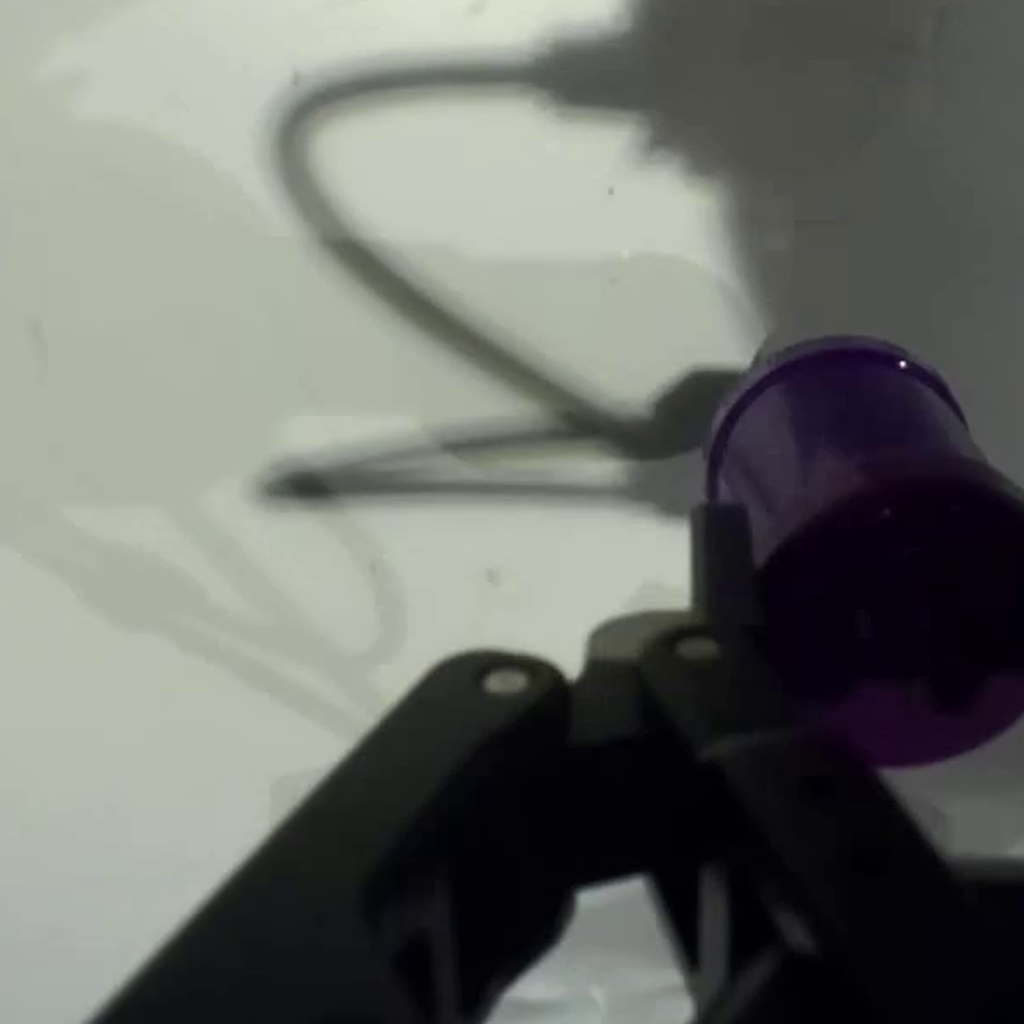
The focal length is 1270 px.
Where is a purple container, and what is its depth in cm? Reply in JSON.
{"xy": [910, 563], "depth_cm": 15.9}
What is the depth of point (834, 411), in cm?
18.1
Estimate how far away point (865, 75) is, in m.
0.253
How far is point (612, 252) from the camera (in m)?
0.266
